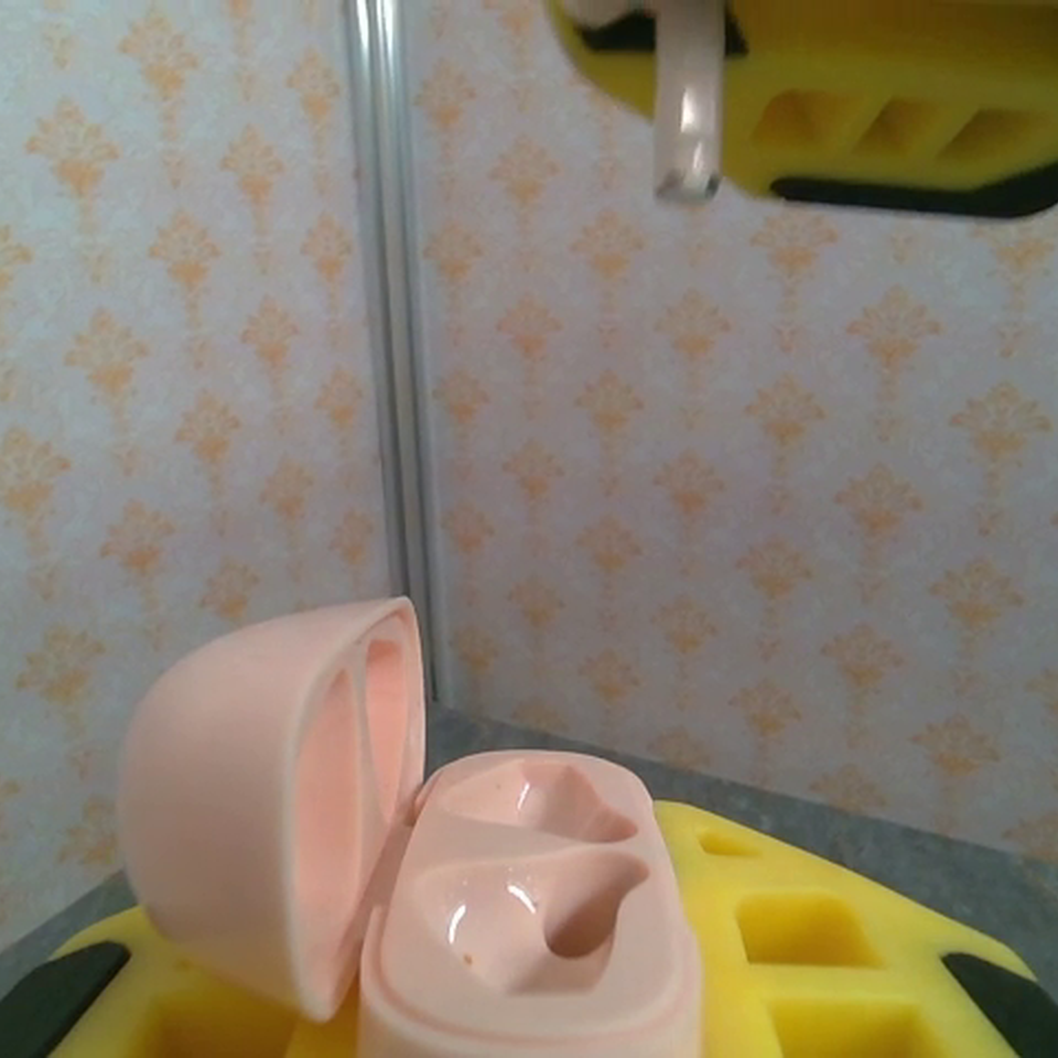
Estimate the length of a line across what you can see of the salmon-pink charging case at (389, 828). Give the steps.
Physical size ~ 4.2 cm
Opposite edges: (120, 828), (655, 828)
Apparent size = 655 - 120 = 535 px
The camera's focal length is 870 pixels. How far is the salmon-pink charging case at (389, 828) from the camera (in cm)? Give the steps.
Distance from the camera = focal length * physical size / apparent size = 870 * 4.2 / 535 = 6.8 cm
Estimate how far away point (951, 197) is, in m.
0.11
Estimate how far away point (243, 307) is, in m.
0.64
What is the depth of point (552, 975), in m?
0.06
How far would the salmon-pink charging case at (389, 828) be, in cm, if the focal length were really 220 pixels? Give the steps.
Distance from the camera = focal length * physical size / apparent size = 220 * 4.2 / 535 = 1.7 cm
